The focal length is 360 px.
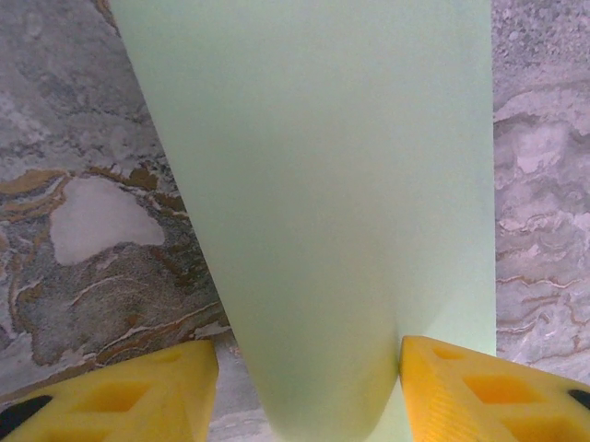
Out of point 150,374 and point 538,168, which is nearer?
point 150,374

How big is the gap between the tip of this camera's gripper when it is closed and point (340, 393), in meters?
0.021

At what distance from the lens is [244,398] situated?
0.101 meters

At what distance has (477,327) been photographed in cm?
13.0

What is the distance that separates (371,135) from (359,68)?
16mm

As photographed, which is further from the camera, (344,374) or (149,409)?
(344,374)

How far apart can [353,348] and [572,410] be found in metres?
0.053

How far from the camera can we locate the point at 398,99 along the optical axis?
0.092m

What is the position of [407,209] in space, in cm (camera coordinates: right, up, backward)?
(3.0, 0.3, -10.1)

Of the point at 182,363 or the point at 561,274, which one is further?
the point at 561,274

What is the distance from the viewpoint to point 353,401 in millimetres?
106

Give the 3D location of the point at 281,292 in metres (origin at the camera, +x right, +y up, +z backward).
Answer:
(-0.005, -0.018, -0.093)

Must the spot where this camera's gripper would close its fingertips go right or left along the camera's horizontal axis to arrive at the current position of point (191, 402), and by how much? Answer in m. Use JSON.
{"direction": "left", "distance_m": 0.025}

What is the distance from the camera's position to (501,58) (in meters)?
0.105

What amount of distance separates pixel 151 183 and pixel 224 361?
50 mm

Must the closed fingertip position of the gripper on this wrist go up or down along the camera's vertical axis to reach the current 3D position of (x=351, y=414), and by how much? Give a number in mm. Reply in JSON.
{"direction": "down", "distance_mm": 23}

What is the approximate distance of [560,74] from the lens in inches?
4.55

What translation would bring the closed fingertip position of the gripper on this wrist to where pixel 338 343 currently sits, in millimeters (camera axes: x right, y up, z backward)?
(10, 1, -7)

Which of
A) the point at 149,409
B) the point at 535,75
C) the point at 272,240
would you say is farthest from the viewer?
the point at 535,75

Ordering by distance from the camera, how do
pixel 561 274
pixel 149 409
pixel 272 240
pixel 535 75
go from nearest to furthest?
1. pixel 149 409
2. pixel 272 240
3. pixel 535 75
4. pixel 561 274

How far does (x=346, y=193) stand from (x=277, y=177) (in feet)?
0.061

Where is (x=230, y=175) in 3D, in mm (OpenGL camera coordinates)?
(-16, 10, -82)

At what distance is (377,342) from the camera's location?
0.105 meters

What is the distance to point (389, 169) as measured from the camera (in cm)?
9.6

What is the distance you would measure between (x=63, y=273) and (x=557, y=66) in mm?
151

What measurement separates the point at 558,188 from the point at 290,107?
107 millimetres

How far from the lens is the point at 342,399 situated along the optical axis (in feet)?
0.344
